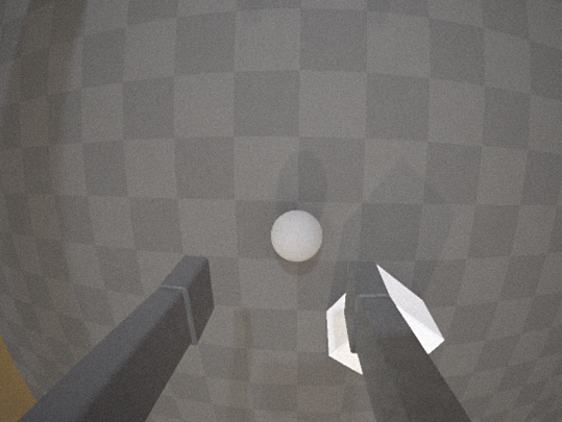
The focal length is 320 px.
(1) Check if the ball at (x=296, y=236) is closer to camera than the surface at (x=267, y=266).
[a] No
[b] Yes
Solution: [b] Yes
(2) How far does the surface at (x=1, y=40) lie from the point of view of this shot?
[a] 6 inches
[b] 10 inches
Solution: [a] 6 inches
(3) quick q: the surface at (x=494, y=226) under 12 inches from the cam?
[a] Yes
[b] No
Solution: [a] Yes
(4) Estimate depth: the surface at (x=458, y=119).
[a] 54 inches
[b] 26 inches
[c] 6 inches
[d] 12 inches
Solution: [c] 6 inches
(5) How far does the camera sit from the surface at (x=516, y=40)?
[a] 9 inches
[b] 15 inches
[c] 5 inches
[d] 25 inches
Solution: [c] 5 inches
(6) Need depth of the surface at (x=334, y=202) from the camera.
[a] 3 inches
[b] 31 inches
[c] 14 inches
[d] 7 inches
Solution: [d] 7 inches
